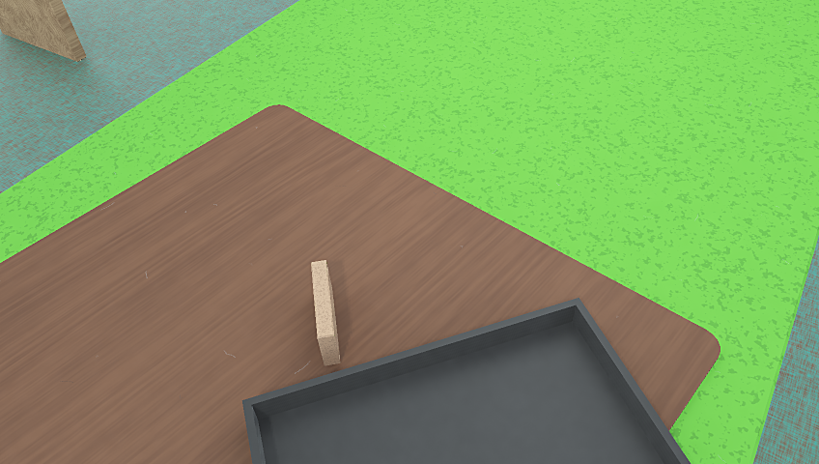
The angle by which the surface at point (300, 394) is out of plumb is 1°.
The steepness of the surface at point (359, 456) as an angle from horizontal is 0°.
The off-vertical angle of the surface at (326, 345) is 0°.
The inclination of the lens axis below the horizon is 45°.
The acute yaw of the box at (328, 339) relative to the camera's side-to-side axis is 80°.
